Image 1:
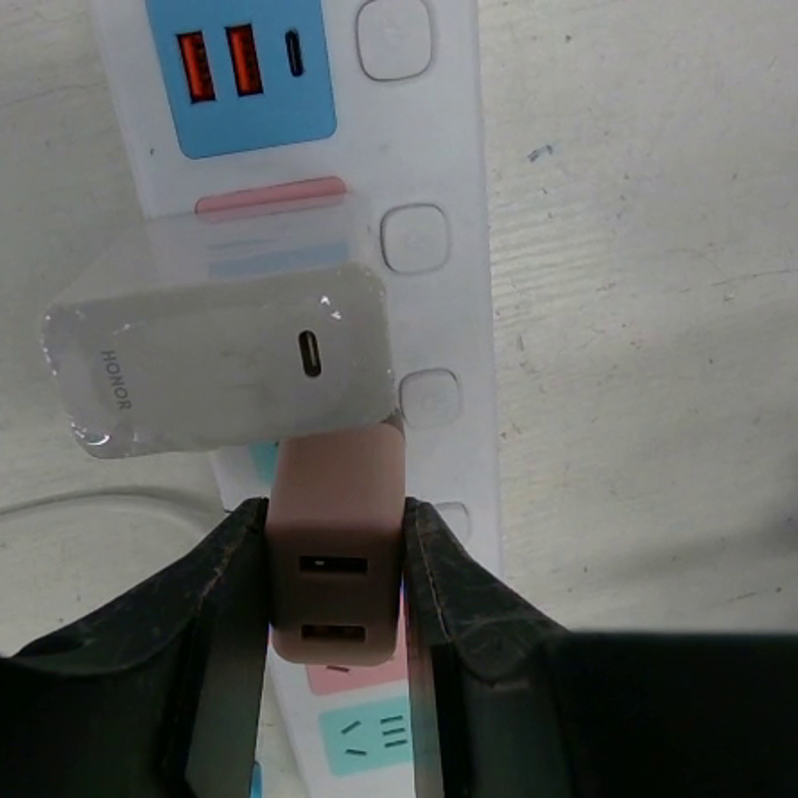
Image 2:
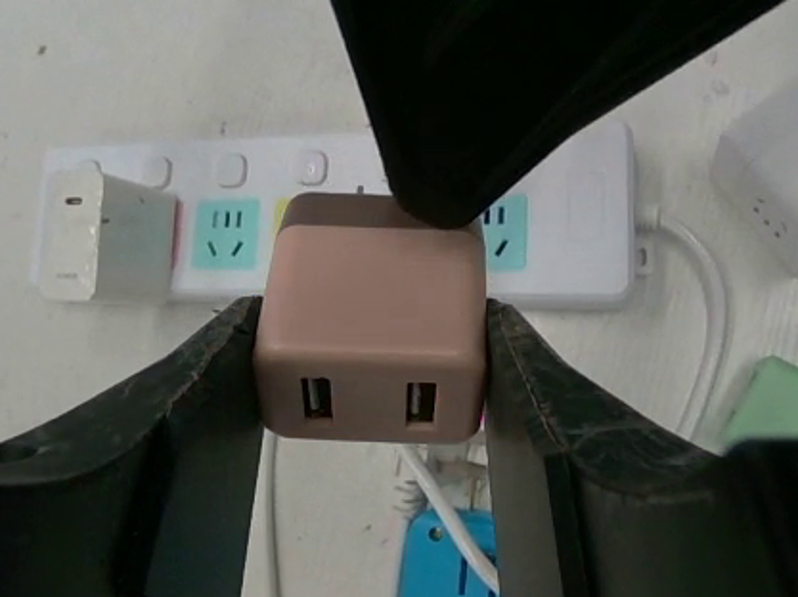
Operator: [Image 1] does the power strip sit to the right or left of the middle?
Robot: left
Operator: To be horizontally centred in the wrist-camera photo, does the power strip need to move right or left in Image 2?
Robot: left
